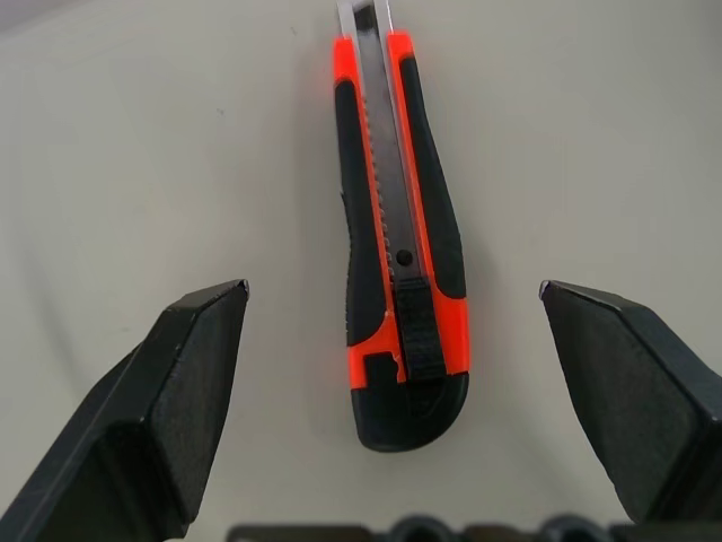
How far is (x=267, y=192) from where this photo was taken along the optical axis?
154 mm

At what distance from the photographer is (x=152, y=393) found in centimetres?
6.1

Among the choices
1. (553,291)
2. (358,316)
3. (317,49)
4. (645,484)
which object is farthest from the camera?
(317,49)

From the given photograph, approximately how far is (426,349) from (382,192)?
2.05 inches

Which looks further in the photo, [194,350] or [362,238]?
[362,238]

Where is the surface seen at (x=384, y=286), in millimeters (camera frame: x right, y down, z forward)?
(8, 3, 138)

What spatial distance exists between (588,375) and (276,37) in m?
0.154

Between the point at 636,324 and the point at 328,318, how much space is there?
95 millimetres

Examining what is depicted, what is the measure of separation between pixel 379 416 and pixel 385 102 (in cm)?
10.3

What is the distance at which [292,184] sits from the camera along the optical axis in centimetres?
15.5

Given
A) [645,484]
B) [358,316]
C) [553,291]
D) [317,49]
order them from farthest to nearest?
[317,49] > [358,316] > [553,291] > [645,484]

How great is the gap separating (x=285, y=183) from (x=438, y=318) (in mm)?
70

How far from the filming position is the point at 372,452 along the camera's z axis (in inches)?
5.52

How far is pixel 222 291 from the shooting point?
0.089m

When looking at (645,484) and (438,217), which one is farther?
(438,217)

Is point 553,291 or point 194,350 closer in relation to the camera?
point 194,350

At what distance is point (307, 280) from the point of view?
0.150 metres

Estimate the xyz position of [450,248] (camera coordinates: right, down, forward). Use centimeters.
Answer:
(2.9, -0.8, 14.0)

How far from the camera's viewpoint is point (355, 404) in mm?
136

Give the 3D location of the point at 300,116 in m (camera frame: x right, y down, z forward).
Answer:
(-0.020, -0.057, 0.159)

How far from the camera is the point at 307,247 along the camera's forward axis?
0.151m

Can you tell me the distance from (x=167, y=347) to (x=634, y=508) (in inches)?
3.05

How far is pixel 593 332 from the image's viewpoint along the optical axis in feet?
0.267
